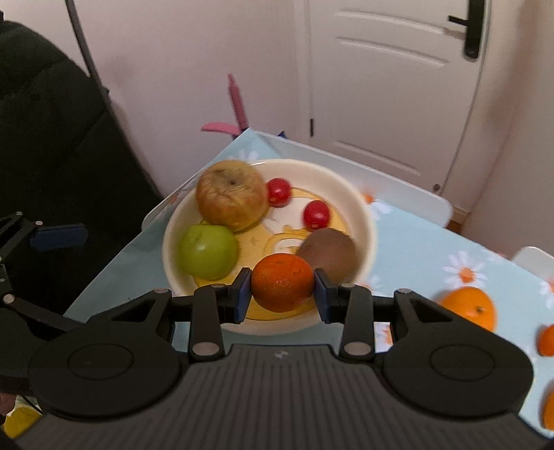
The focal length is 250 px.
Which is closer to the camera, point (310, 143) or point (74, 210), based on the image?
point (74, 210)

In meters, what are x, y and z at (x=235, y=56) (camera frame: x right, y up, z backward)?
(-0.161, 0.569, -0.811)

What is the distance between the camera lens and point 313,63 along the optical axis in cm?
108.0

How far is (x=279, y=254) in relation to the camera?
132 mm

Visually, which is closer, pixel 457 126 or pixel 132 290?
pixel 132 290

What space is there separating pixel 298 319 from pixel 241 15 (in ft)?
3.189

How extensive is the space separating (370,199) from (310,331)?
16.6 centimetres

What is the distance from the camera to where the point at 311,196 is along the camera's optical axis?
0.966ft

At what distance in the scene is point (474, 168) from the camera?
924mm

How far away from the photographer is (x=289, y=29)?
95.4 cm

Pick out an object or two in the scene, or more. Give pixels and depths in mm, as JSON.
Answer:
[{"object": "kiwi", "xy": [332, 252], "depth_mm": 206}, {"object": "brownish apple", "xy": [231, 198], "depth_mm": 227}, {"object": "cream bowl", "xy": [359, 208], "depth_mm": 248}, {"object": "green apple", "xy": [207, 251], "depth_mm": 206}, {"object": "tangerine", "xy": [281, 281], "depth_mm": 118}]

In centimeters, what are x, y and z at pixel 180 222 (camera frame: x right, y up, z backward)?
(-10.4, -1.0, -25.7)

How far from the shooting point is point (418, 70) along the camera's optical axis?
0.819m

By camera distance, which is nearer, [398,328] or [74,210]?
[398,328]

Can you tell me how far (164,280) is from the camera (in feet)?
0.793

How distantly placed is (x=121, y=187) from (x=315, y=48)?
1.023 metres

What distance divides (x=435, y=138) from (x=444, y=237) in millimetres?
958

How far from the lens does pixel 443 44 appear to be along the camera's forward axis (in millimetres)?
673
